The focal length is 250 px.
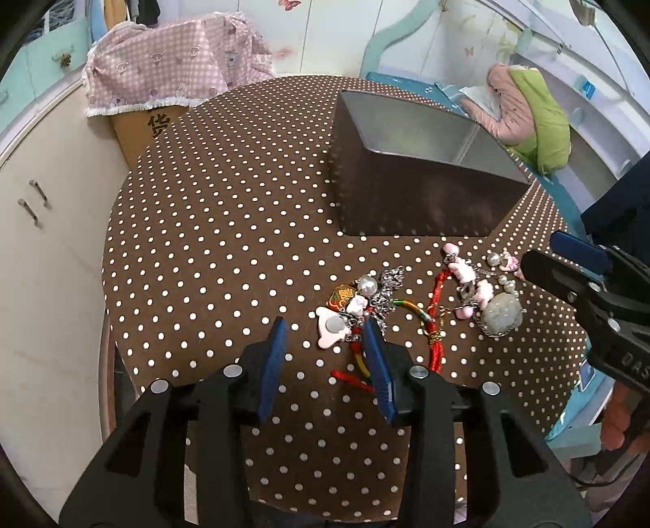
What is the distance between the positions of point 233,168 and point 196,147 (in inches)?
2.39

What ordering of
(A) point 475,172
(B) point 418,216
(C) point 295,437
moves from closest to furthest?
1. (C) point 295,437
2. (A) point 475,172
3. (B) point 418,216

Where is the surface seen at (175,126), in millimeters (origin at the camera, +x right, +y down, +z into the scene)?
(-179, -161, 227)

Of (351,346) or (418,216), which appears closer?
(351,346)

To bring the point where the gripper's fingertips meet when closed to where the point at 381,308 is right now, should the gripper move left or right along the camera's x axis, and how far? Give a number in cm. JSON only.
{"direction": "right", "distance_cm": 3.3}

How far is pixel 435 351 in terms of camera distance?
0.424 feet

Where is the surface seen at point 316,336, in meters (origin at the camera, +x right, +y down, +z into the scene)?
(-0.005, 0.040, 0.130)

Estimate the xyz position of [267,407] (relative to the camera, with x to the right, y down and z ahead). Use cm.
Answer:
(-1.9, 4.8, 7.0)

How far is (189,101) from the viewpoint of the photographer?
61.4 cm

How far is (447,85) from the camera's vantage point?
4.147ft

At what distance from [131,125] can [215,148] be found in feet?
2.909

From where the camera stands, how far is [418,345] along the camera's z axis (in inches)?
5.28

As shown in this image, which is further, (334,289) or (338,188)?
(338,188)

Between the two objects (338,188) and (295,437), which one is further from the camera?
(338,188)

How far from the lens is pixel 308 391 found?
11.4 centimetres

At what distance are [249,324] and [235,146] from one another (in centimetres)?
17.3

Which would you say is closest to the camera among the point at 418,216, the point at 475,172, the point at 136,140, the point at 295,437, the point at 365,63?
the point at 295,437

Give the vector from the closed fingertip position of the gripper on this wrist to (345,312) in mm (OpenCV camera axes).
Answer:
(11, -7, 3)

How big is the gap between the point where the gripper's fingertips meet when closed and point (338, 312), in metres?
0.011

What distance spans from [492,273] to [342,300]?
13.1cm

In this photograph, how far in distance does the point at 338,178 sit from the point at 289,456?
0.571ft

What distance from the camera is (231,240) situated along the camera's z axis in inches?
6.10

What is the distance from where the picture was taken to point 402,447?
101 mm

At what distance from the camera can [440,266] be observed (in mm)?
167

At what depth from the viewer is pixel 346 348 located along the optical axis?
0.129 m

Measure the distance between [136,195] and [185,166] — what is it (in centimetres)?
5.3

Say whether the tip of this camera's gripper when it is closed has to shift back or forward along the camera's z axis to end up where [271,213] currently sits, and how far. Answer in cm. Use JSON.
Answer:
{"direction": "forward", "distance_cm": 4.1}
